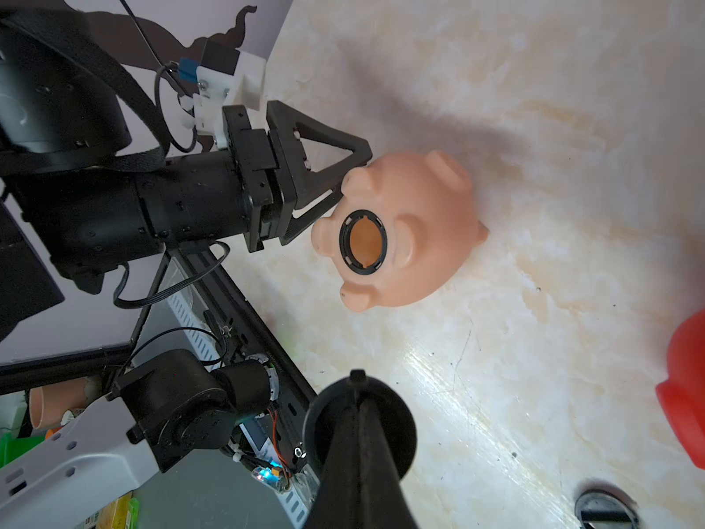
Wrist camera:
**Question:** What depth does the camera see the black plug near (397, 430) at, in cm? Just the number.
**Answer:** 9.3

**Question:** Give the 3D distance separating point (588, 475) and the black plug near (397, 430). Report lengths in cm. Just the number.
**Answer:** 21.8

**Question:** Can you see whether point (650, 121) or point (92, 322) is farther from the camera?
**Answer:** point (92, 322)

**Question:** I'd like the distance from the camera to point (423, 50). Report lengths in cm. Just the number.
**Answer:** 29.0

